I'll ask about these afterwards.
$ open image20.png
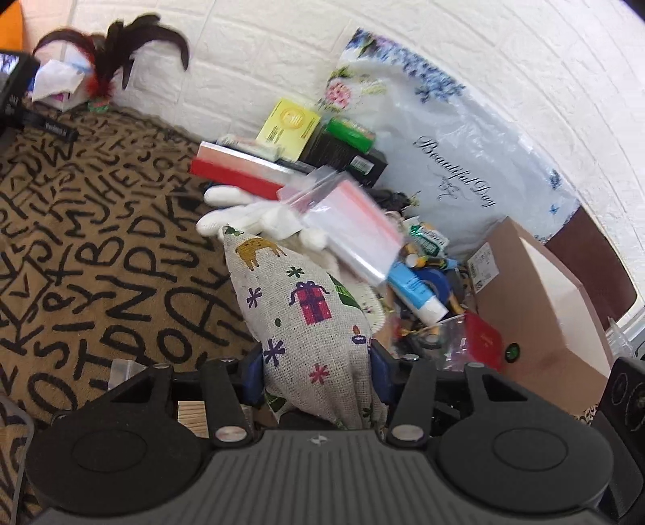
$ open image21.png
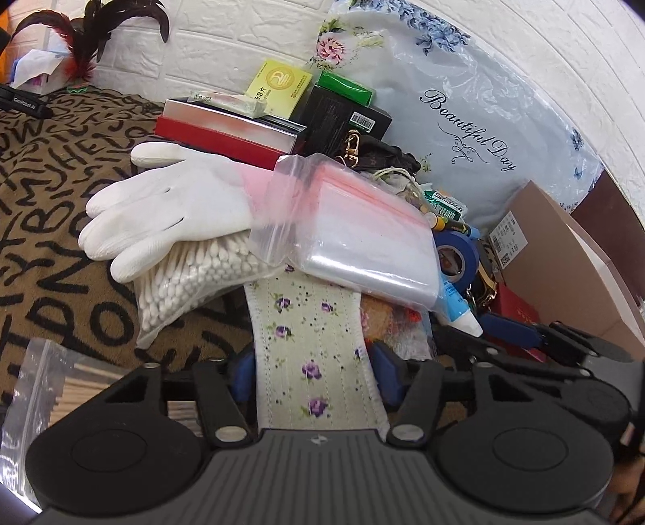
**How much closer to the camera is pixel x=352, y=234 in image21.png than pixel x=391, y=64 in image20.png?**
14.8 cm.

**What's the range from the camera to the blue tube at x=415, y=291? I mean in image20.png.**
30.8 cm.

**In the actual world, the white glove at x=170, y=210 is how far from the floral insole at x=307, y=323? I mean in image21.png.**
9.3 cm.

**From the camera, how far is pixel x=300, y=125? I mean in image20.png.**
39.0 cm.

